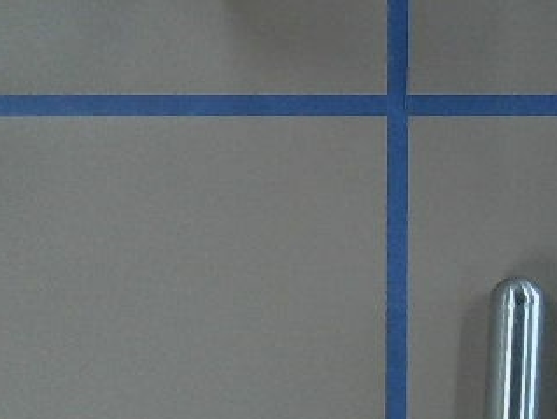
**the depth at the surface at (x=414, y=349)? Round it.**
37 centimetres

**Estimate depth: the surface at (x=67, y=160). Round it.**
40 centimetres

**Please estimate how far the surface at (x=67, y=160) lies from the surface at (x=223, y=216). Round it.**
8 centimetres

**Where along the depth axis is the surface at (x=116, y=309), counting from the camera? Round it.**
39 centimetres

**What's the camera depth reading for the surface at (x=277, y=193)? Round it.**
38 centimetres

**I want to know how far the surface at (x=205, y=16) is from the camera. Round it.**
39 centimetres

